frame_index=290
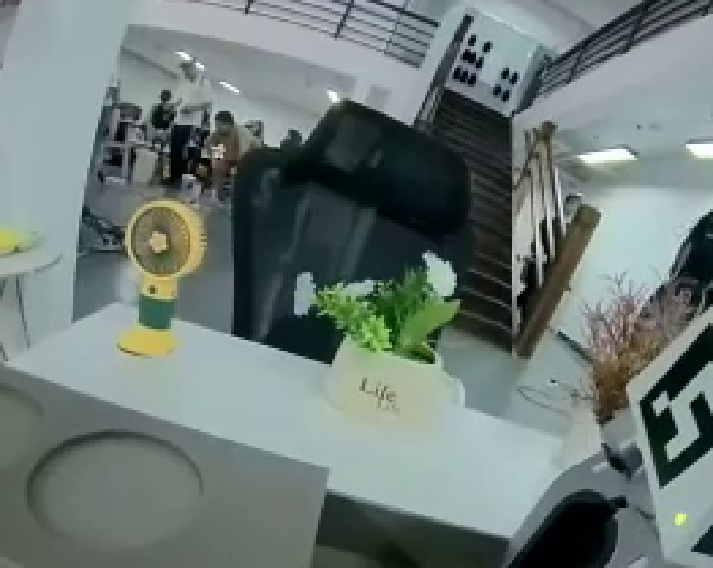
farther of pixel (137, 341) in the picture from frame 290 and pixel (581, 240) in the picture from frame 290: pixel (581, 240) in the picture from frame 290
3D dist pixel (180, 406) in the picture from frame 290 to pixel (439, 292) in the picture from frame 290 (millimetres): 263
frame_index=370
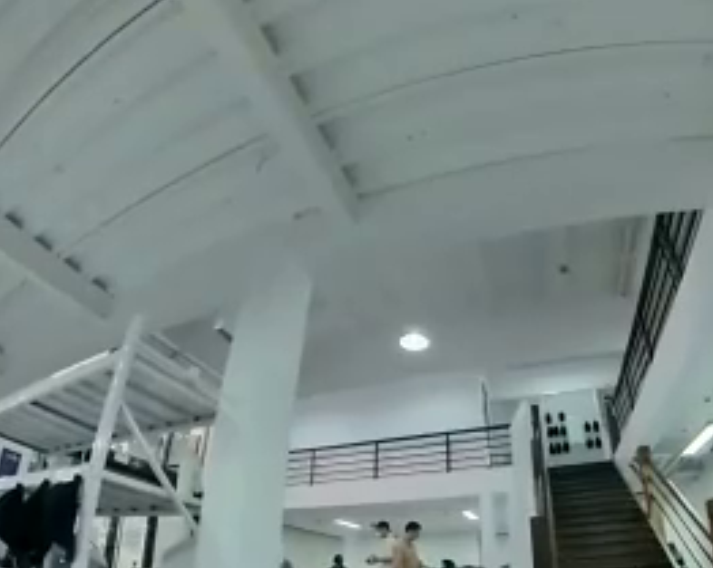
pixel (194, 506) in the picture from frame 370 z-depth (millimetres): 1516
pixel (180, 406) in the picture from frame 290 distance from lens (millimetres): 358
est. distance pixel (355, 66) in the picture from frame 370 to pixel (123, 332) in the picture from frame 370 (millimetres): 2217
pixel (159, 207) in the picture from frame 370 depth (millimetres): 2317
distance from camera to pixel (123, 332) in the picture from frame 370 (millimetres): 2780
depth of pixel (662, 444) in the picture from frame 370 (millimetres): 3955
